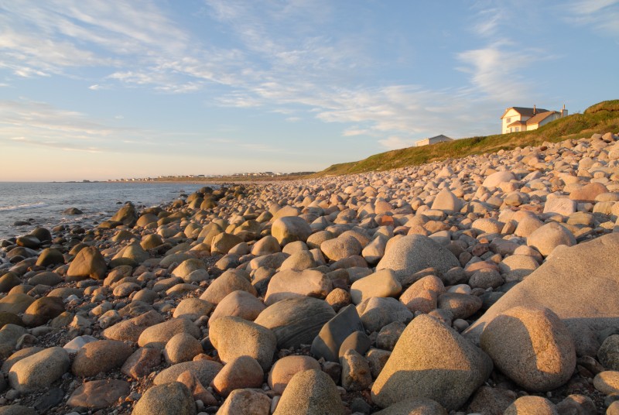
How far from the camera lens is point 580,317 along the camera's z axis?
8.51 ft

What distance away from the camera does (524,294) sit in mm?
2799

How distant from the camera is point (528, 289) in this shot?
284cm

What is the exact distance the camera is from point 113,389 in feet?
9.11

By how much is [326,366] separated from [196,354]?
111 cm

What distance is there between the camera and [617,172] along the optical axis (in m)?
7.08

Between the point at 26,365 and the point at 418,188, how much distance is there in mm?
9106

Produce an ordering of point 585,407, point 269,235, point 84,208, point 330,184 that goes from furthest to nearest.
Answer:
point 84,208 > point 330,184 > point 269,235 > point 585,407

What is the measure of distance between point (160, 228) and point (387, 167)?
23.9m

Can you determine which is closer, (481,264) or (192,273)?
(481,264)

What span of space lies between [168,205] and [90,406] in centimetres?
2232

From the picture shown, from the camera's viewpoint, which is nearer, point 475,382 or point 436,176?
point 475,382

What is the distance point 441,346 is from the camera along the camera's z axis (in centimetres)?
220

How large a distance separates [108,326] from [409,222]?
4133 millimetres

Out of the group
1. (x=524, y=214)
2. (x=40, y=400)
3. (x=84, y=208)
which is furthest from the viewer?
(x=84, y=208)

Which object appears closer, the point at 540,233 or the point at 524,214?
the point at 540,233

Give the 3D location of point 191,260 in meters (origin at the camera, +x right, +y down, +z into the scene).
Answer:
(-1.68, 0.75, 5.65)

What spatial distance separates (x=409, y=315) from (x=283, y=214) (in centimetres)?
559

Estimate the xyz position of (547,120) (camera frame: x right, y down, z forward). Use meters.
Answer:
(25.08, -9.18, 41.91)

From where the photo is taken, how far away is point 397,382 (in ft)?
7.21

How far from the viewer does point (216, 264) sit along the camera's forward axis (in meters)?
5.86

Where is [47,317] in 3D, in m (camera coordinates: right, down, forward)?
(-2.99, 1.25, 4.54)

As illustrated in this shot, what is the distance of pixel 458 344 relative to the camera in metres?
2.21
